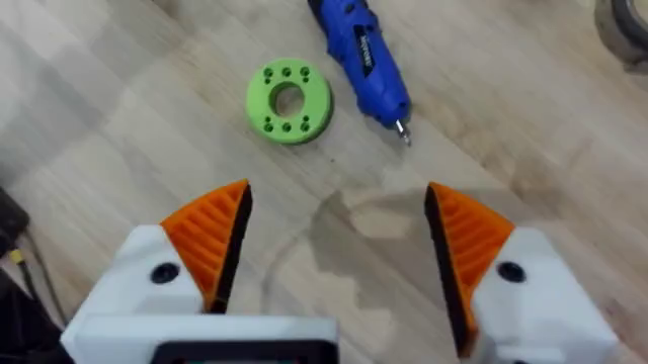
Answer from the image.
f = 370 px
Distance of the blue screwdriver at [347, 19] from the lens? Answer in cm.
From the viewpoint of this photo, the blue screwdriver at [347, 19] is 35cm away.
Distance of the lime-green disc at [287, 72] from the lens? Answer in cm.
From the viewpoint of this photo, the lime-green disc at [287, 72] is 38cm away.
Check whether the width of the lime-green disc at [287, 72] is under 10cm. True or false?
True.
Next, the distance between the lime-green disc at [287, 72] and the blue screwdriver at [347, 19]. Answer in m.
The 3D distance between the lime-green disc at [287, 72] and the blue screwdriver at [347, 19] comes to 0.08m.
